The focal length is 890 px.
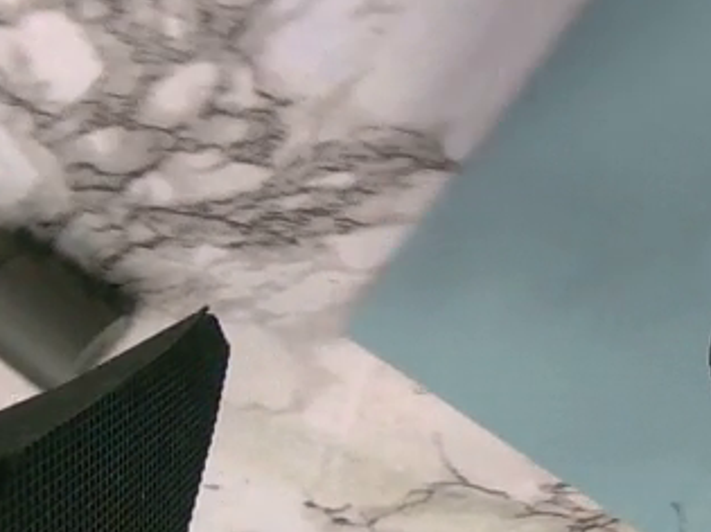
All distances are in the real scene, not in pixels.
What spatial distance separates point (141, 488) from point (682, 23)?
0.389 feet

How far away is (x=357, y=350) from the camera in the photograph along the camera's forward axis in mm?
232

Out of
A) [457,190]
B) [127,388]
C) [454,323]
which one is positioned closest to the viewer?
[127,388]

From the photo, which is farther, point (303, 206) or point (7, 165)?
point (7, 165)

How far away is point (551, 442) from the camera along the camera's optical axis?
226mm

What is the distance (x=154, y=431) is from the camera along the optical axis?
0.416 ft

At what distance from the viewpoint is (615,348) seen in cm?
20.1

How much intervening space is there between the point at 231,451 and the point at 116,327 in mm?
55

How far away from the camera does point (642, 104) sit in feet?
0.544

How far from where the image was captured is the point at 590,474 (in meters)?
0.227

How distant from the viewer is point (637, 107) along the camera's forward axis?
0.167m

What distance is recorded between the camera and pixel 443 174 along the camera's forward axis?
0.192 metres

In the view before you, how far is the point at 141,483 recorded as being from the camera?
0.404 ft

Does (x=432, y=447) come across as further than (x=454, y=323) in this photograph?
Yes

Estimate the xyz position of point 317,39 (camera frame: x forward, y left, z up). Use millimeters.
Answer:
(185, 8, 47)

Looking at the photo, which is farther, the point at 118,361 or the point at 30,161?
the point at 30,161

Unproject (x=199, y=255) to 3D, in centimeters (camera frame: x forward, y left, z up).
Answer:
(23.3, 3.8, 0.3)

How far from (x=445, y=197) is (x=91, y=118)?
8.8 centimetres

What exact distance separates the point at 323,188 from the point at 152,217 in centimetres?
5.0

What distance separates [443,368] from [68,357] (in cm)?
9.1

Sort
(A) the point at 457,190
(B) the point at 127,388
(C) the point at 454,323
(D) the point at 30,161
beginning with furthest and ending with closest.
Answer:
(D) the point at 30,161 → (C) the point at 454,323 → (A) the point at 457,190 → (B) the point at 127,388

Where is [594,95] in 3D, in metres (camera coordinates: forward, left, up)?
(0.168, -0.047, 0.034)
